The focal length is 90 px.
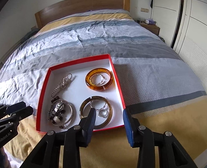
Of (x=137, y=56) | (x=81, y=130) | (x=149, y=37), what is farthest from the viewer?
(x=149, y=37)

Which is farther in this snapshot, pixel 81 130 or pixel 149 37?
pixel 149 37

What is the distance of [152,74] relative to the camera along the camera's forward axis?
0.247m

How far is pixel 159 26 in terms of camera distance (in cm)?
111.6

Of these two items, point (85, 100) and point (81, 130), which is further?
point (85, 100)

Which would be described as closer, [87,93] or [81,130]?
[81,130]

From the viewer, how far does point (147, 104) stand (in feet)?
0.615

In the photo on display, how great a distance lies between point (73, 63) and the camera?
26.7 centimetres

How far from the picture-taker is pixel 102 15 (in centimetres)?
99.0

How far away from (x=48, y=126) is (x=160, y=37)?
1.718 meters

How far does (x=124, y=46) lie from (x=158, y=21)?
1.481 m

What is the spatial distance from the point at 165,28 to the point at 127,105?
1.563 meters

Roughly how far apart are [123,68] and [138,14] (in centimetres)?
176.8

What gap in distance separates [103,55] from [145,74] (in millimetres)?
137

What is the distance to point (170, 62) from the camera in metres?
0.286

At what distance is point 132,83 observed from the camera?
230mm

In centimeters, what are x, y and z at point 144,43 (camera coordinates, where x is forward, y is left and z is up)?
(40.0, -21.0, 21.5)

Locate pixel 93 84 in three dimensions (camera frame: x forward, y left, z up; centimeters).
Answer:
(23.4, 2.6, -0.2)

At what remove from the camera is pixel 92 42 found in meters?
0.433

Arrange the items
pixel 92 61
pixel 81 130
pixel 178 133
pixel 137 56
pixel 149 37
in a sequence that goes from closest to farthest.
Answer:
1. pixel 81 130
2. pixel 178 133
3. pixel 92 61
4. pixel 137 56
5. pixel 149 37

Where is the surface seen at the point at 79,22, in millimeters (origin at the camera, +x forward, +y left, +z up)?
(940, 320, 812)

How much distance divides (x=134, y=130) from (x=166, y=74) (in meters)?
0.264

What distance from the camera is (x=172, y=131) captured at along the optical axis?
0.131 m
